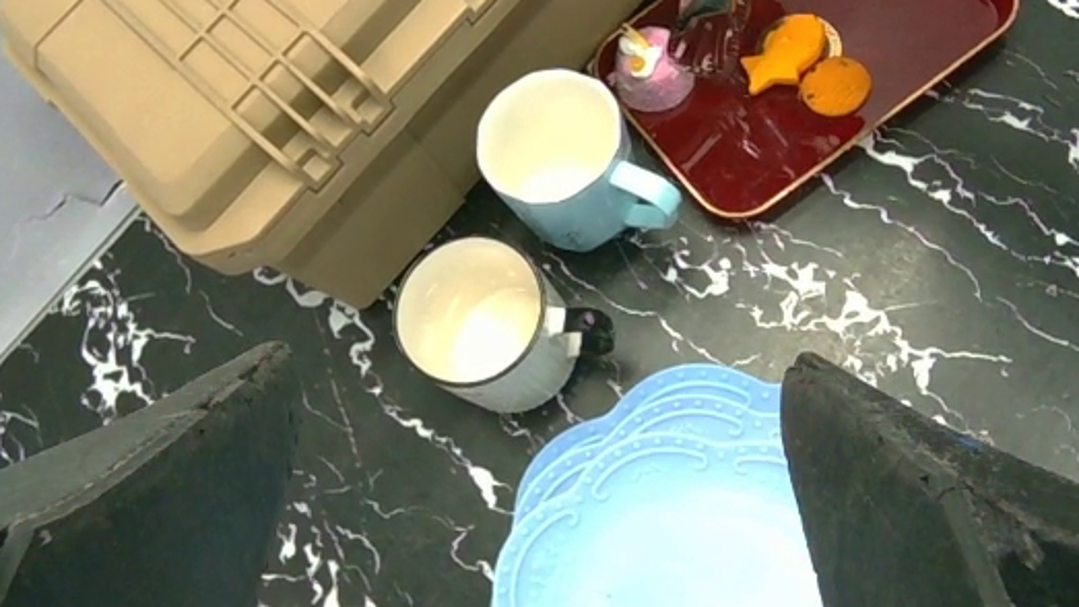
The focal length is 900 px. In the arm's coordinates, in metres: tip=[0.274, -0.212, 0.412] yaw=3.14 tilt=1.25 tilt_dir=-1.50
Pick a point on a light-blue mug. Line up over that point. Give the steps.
Light-blue mug: at (551, 133)
Where the gripper would land: (662, 483)
Offset right in the picture ≈ -0.065 m
Offset up in the picture ≈ 0.204 m
Picture right, in the arm's axes = (cos(yaw), sin(yaw)) = (cos(3.14), sin(3.14)) = (-1.000, 0.002)
Picture up, in the arm's axes = (-sin(yaw), cos(yaw)) = (-0.002, -1.000)
Move = offset right * picture right + offset up * picture up = -0.065 * (-1.000, 0.002) + 0.204 * (-0.002, -1.000) = (0.065, -0.204) m
Target = tip + move = (0.274, -0.212) + (0.065, -0.204) = (0.339, -0.416) m
Length of the move = sqrt(0.065^2 + (-0.204)^2) = 0.214 m
Lined up already (within 0.02 m)? 0.214 >= 0.02, so no
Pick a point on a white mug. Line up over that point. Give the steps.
White mug: at (492, 333)
Where the gripper would land: (662, 483)
Offset right in the picture ≈ -0.103 m
Offset up in the picture ≈ 0.096 m
Picture right, in the arm's axes = (cos(yaw), sin(yaw)) = (cos(3.14), sin(3.14)) = (-1.000, 0.002)
Picture up, in the arm's axes = (-sin(yaw), cos(yaw)) = (-0.002, -1.000)
Move = offset right * picture right + offset up * picture up = -0.103 * (-1.000, 0.002) + 0.096 * (-0.002, -1.000) = (0.103, -0.096) m
Target = tip + move = (0.274, -0.212) + (0.103, -0.096) = (0.377, -0.308) m
Length of the move = sqrt(0.103^2 + (-0.096)^2) = 0.141 m
Lined up already (within 0.02 m)? 0.141 >= 0.02, so no
